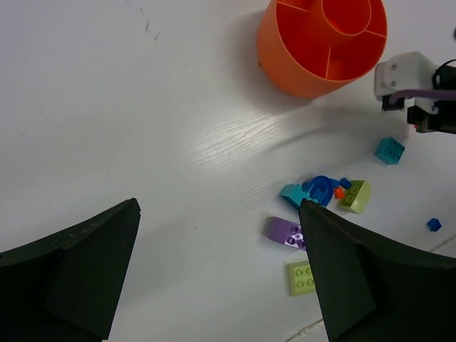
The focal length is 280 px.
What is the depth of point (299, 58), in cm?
36.1
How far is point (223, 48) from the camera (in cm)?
39.0
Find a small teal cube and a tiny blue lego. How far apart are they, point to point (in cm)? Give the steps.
Small teal cube: pixel (390, 149), depth ≈ 42.8 cm
Tiny blue lego: pixel (434, 224), depth ≈ 45.8 cm
Offset across the image ≈ 15.3 cm
Depth offset = 45.8 − 42.8 = 3.0 cm
Distance = √(offset across the image² + depth offset²) = √(15.3² + 3.0²) = 15.6 cm
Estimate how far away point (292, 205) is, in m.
0.41
